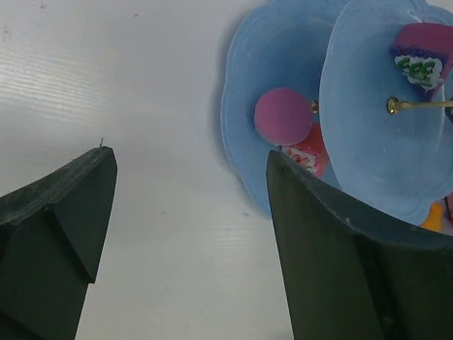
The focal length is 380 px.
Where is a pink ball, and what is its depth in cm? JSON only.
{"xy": [282, 113], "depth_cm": 35.8}
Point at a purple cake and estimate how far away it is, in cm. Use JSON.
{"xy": [425, 48], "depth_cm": 30.3}
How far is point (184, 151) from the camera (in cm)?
35.4
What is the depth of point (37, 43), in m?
0.296
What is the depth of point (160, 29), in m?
0.340
